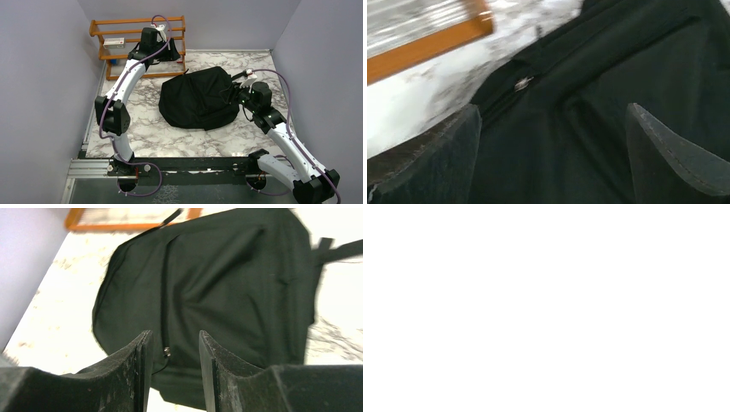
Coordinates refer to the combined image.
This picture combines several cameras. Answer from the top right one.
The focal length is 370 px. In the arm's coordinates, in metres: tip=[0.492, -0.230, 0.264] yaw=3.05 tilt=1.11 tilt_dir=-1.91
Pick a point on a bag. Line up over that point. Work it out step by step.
Bag: pixel (648, 54)
Going straight down, the gripper lands at: (452, 124)
Gap right in the picture ≈ 0.155 m
Gap up in the picture ≈ 0.064 m
Picture right, in the arm's axes = (cos(yaw), sin(yaw)) = (cos(3.05), sin(3.05)) = (-0.996, 0.091)
Picture up, in the arm's axes = (-sin(yaw), cos(yaw)) = (-0.091, -0.996)
Move = gap right · picture right + gap up · picture up = 0.155 · (-0.996, 0.091) + 0.064 · (-0.091, -0.996) = (-0.160, -0.050) m
Goal = tip + move = (0.492, -0.230) + (-0.160, -0.050) = (0.332, -0.280) m
Length of the move = √((-0.160)² + (-0.050)²) = 0.168 m
Lined up to begin with (within 0.02 m)? 0.168 ≥ 0.02, so no
